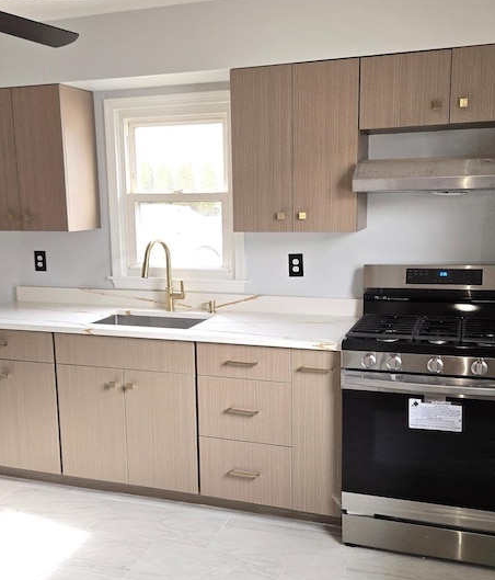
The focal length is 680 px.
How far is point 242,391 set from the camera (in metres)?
3.03

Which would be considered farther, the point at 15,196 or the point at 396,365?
the point at 15,196

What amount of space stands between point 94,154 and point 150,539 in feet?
6.76

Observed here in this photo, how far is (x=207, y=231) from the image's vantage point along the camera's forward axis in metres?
3.69

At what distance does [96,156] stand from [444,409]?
2.30 m

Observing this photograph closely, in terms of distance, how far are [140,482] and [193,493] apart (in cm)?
27

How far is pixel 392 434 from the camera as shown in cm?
273

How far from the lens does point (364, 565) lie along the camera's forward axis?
8.94 ft

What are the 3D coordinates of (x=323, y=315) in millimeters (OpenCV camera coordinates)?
(384, 128, 3433)

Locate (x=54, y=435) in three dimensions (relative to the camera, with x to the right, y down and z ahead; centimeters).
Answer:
(-98, 74, 341)

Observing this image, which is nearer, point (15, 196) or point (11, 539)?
point (11, 539)

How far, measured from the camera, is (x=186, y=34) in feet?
10.5

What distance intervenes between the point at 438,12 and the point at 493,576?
227cm

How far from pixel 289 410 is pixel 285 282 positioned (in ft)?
2.59

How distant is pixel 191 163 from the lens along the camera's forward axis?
3676 mm

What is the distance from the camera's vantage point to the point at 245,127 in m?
3.16

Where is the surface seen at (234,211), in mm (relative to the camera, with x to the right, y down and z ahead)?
(-60, -373, 3232)

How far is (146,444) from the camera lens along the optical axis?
3234mm

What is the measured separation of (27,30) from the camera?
2184 mm

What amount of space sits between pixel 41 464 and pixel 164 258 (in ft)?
4.19
